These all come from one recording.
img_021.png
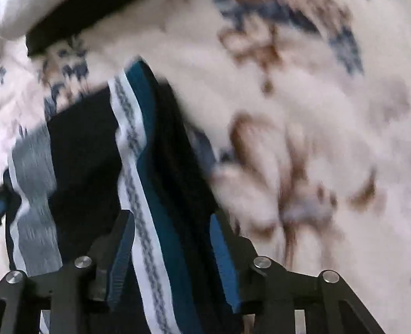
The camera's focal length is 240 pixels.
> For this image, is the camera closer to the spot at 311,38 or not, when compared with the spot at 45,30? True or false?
true
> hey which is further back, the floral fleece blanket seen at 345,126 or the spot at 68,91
the spot at 68,91
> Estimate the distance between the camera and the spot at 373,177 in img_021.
about 14.2 centimetres
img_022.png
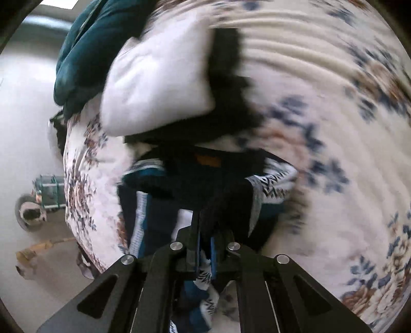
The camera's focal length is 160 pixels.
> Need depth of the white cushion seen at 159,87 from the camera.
about 19.1 centimetres
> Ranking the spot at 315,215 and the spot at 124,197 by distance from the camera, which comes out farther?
the spot at 124,197
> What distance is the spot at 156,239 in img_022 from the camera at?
about 29.9 centimetres
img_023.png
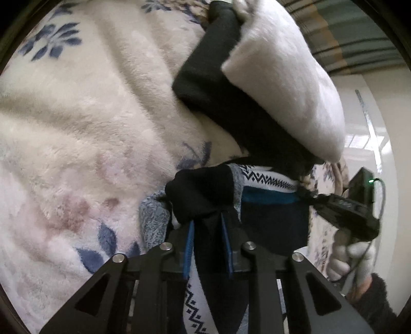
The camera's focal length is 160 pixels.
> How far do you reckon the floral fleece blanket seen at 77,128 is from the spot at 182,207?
about 9.4 centimetres
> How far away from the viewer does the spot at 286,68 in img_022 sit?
about 19.3 centimetres
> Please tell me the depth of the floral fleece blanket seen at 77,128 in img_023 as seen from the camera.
about 7.5 centimetres
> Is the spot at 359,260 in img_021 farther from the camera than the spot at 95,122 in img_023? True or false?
true
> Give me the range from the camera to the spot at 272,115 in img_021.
about 17.2 centimetres
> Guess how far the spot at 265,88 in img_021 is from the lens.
about 17.3 centimetres
